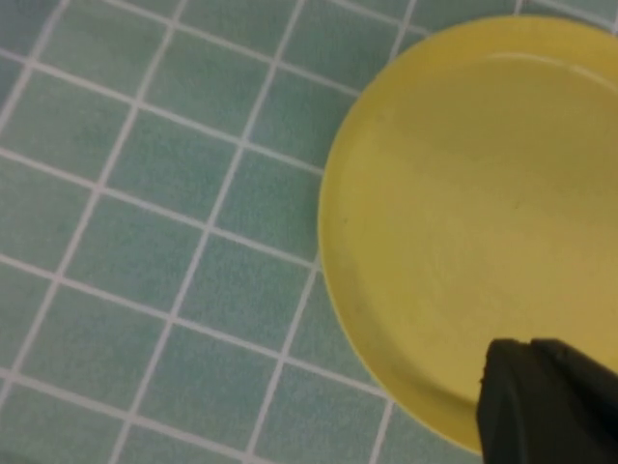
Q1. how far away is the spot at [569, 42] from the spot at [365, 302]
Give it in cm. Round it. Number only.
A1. 16

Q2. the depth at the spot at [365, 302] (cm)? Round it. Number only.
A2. 27

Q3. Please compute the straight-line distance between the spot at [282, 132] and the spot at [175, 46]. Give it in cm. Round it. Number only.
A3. 7

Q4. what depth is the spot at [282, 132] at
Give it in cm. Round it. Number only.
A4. 28

